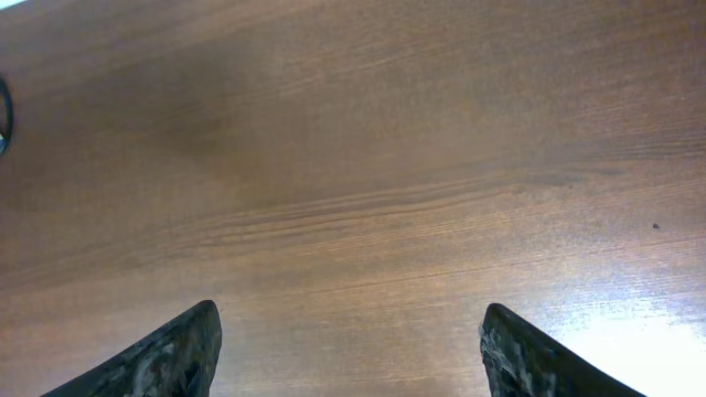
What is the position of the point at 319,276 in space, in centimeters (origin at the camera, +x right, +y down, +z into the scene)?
(-3.5, 9.2, 41.5)

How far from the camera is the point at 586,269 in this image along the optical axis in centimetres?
36.0

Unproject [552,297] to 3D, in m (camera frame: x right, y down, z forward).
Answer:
(0.207, 0.103, 0.365)

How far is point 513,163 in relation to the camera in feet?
1.250

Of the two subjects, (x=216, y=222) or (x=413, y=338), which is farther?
(x=216, y=222)

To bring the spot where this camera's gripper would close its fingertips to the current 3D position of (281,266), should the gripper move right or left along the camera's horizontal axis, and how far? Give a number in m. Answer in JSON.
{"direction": "left", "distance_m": 0.081}

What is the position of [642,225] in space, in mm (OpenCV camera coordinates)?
(291, 28, 353)

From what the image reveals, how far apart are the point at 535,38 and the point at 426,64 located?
0.118 meters

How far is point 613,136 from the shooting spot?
364mm

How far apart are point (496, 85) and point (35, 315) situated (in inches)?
26.40

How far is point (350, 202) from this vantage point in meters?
0.414

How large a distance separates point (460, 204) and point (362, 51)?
213 millimetres

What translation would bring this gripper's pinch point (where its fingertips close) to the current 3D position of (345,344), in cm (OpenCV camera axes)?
(-0.4, 13.2, 30.9)

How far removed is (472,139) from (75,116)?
538mm

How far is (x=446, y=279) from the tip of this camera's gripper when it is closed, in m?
0.315

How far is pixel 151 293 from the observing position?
0.459 metres

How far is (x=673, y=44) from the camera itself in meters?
0.359

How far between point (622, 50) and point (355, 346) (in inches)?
16.71

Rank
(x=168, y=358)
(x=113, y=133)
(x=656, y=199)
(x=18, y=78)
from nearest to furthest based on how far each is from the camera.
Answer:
(x=168, y=358), (x=656, y=199), (x=113, y=133), (x=18, y=78)

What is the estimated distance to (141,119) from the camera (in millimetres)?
480

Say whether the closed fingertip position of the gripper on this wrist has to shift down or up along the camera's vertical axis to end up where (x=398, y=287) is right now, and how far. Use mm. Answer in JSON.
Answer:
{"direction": "down", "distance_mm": 65}

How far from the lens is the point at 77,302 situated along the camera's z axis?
0.481m

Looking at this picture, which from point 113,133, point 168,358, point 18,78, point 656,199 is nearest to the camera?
point 168,358

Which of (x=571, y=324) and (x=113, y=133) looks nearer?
(x=571, y=324)

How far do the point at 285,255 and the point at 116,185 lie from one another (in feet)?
0.852

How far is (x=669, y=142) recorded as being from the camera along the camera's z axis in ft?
1.159
